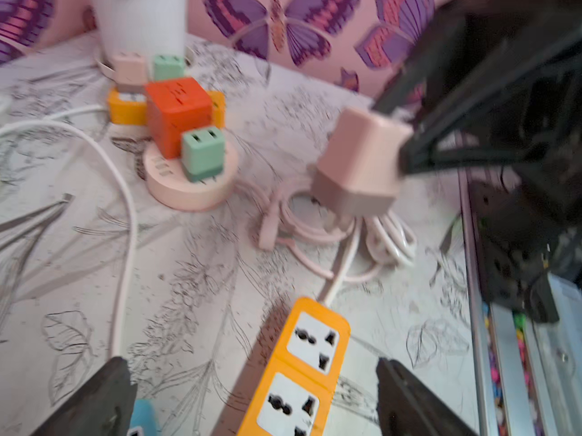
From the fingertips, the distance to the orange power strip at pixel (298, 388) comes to 5.1 inches.
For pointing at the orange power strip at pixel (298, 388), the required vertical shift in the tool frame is down.
